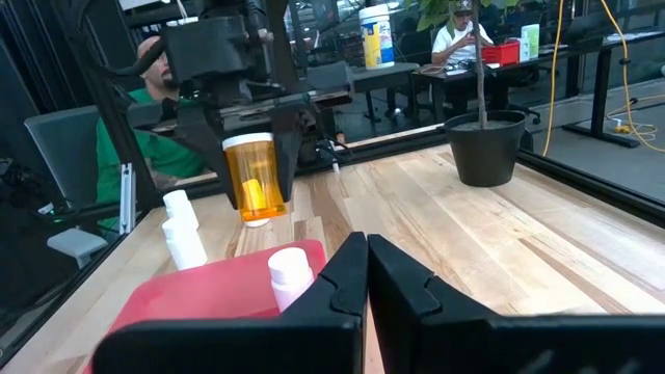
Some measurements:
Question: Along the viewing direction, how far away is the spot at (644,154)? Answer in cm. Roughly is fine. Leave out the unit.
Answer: 256

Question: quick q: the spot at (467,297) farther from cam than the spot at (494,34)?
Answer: No.

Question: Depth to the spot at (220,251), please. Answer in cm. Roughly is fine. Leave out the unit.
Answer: 51

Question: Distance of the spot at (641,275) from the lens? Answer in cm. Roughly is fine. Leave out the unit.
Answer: 31

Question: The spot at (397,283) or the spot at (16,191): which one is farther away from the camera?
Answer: spot at (16,191)

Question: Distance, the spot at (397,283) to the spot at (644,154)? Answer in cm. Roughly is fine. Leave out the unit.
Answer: 344

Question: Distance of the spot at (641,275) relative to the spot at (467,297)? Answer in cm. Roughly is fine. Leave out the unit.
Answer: 36

